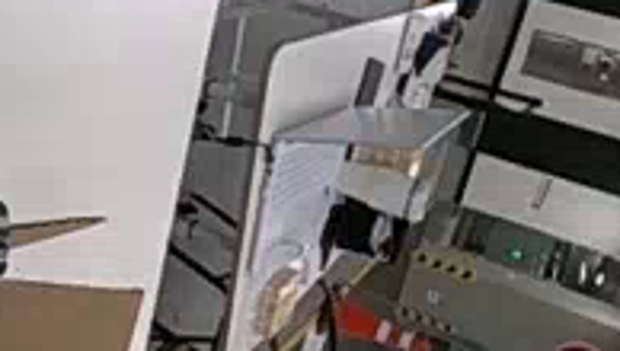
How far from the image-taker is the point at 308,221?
53.21 inches

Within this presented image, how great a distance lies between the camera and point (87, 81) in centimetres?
46.3

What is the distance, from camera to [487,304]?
820.5 centimetres

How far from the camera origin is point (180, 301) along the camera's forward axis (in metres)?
2.915

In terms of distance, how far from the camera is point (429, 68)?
1.773 m

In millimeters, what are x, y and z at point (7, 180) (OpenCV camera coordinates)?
(-185, 3, 418)

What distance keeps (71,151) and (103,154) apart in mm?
35

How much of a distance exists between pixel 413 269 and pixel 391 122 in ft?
24.515

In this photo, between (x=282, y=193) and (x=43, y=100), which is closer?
(x=43, y=100)

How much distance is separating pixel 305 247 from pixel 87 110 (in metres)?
0.931

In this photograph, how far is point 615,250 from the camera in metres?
10.253

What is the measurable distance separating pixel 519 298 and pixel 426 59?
6.893 meters

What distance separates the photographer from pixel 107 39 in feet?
1.544

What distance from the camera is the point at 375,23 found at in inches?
54.75

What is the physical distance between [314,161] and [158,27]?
778mm

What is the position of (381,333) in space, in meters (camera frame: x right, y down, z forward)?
(0.518, 1.157, 4.977)

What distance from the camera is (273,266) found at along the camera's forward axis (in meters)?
1.226

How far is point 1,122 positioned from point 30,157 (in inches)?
1.40

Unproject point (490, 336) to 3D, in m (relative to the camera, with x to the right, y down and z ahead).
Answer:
(2.152, 1.942, 8.212)
